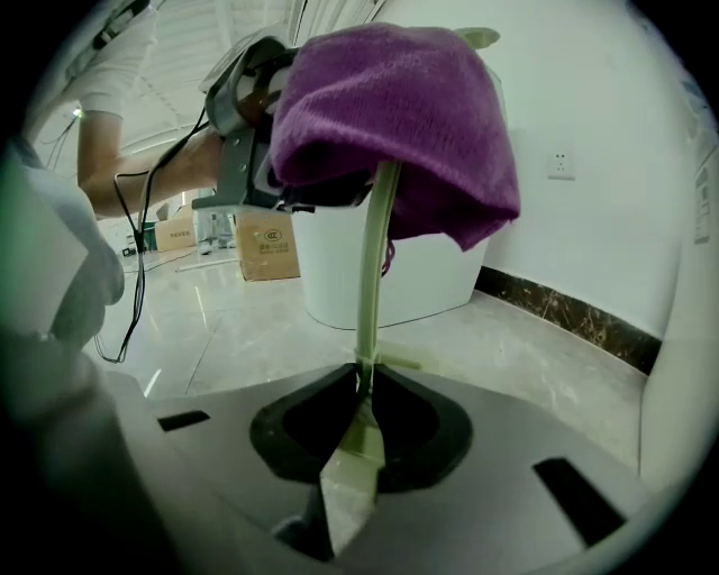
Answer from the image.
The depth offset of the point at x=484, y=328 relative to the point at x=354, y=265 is 2.8 in.
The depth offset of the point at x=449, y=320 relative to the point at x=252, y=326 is 2.5 in.
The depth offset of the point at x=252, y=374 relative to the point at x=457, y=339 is -4.1 in.
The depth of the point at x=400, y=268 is 12.3 in.
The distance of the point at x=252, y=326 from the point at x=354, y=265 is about 10.3 in.
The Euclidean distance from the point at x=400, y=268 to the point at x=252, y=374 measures 12.1 in.
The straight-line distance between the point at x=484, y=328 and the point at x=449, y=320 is 3.4 in.
